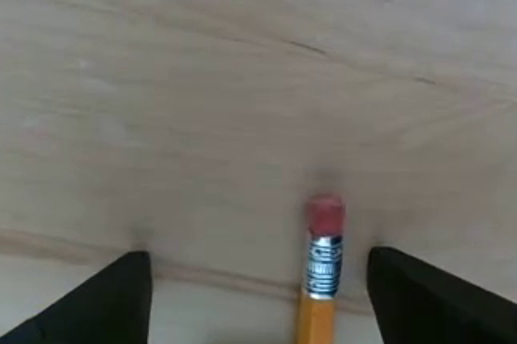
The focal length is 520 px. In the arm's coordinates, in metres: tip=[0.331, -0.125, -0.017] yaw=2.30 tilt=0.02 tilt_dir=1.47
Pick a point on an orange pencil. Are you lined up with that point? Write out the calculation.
Orange pencil: at (316, 338)
Going straight down, the gripper lands at: (257, 265)
Offset right in the image ≈ 0.011 m
Offset up in the image ≈ -0.013 m
Image right, in the arm's axes = (cos(yaw), sin(yaw)) = (cos(2.30), sin(2.30)) = (-0.666, 0.746)
Image up, in the arm's axes = (-sin(yaw), cos(yaw)) = (-0.746, -0.666)
Move = offset right × image right + offset up × image up = 0.011 × (-0.666, 0.746) + (-0.013) × (-0.746, -0.666) = (0.002, 0.017) m
Goal = tip + move = (0.331, -0.125) + (0.002, 0.017) = (0.333, -0.108) m
Length of the move = √(0.002² + 0.017²) = 0.017 m
Lined up (within 0.02 m)? 0.017 < 0.02, so yes
